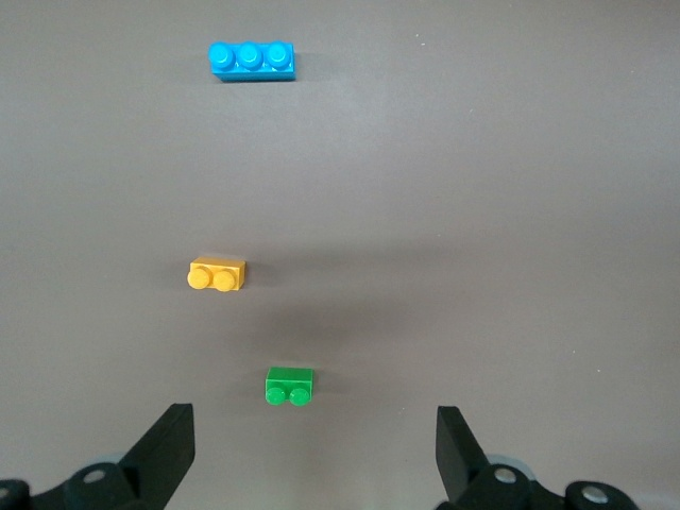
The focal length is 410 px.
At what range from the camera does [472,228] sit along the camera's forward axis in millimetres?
562

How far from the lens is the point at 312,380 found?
60.3 cm

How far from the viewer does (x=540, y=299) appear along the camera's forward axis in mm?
589

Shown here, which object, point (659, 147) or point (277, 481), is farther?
point (277, 481)

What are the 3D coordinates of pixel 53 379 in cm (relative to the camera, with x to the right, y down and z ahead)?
(-41.6, 17.3, 58.6)

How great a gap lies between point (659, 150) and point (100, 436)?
2.920 feet

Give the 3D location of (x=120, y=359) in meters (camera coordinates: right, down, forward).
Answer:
(-0.318, 0.143, 0.584)

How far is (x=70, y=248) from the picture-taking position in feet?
1.79

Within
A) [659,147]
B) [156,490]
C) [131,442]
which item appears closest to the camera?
[156,490]

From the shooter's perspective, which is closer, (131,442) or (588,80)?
(588,80)

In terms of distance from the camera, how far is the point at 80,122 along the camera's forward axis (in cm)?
51.0

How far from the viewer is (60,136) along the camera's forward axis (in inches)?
20.20

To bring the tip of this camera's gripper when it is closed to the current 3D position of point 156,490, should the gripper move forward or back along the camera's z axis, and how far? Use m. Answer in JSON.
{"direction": "back", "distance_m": 0.036}

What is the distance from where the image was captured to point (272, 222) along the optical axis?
549mm

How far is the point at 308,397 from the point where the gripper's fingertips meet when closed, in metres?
0.41

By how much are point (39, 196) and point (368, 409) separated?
53.6cm

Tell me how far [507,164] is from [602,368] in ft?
1.14

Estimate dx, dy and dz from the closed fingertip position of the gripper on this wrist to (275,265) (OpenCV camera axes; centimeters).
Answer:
(-8.2, -5.5, 39.8)

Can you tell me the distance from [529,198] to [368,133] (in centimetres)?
23.6

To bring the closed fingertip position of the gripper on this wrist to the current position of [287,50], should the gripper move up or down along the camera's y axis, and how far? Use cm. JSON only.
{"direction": "up", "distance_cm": 29.7}

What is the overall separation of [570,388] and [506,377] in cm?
10.4

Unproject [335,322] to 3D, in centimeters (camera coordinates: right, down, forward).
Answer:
(-1.1, 8.9, 58.4)

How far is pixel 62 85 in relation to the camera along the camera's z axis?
1.639 ft

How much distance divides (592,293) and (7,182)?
805 millimetres

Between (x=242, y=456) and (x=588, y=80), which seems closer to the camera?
(x=588, y=80)

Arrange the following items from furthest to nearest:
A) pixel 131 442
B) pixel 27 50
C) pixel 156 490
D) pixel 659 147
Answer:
pixel 131 442 → pixel 659 147 → pixel 27 50 → pixel 156 490

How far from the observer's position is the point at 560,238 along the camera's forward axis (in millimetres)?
570
